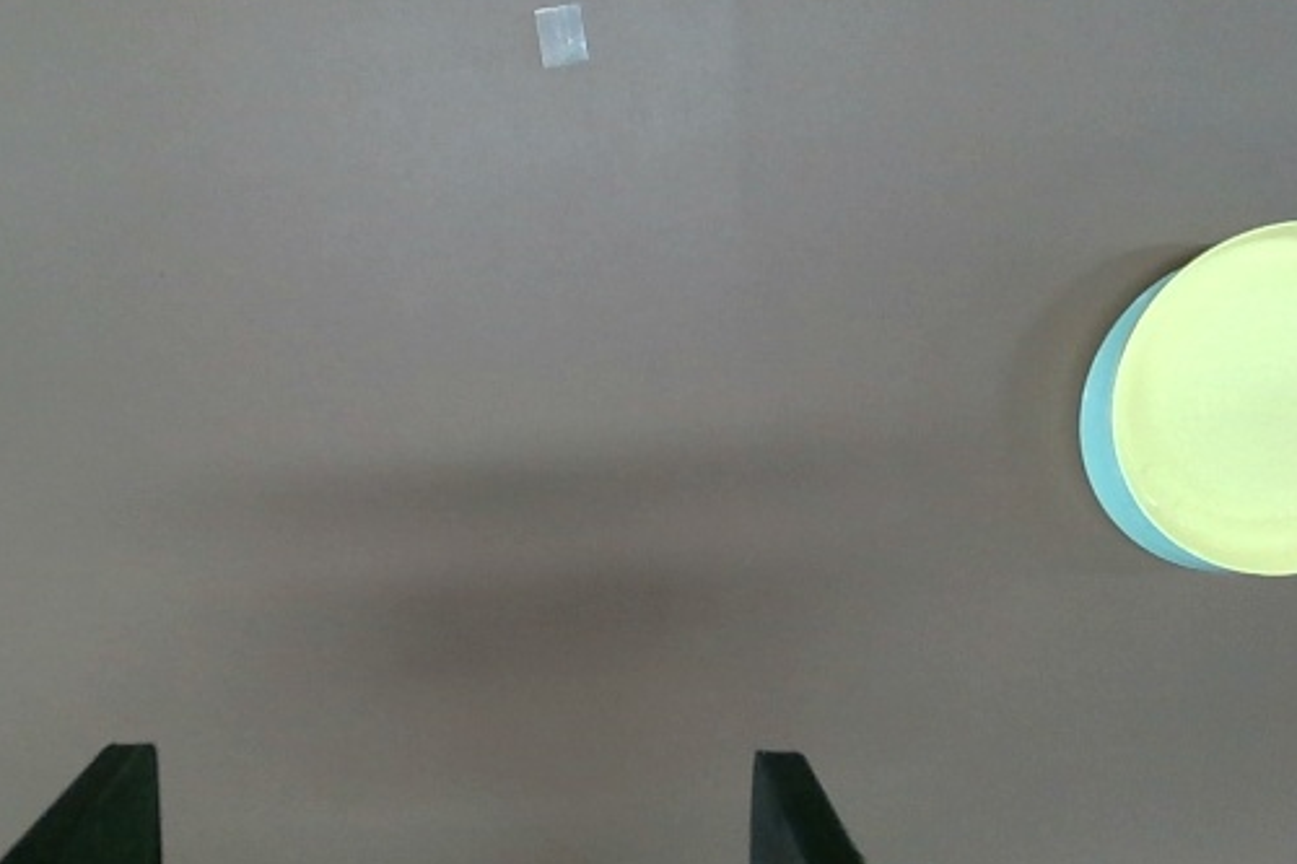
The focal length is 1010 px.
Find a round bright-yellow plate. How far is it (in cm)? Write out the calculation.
Position in the image: (1230, 369)
Edges: (1228, 242), (1228, 569)
Apparent size = 569 - 242 = 327 px
True size ≈ 17.5 cm
Distance from the camera = focal length × true size / apparent size = 1010 × 17.5 / 327 = 54.1 cm
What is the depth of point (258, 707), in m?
0.589
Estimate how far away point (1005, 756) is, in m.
0.584
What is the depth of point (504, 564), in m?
0.570
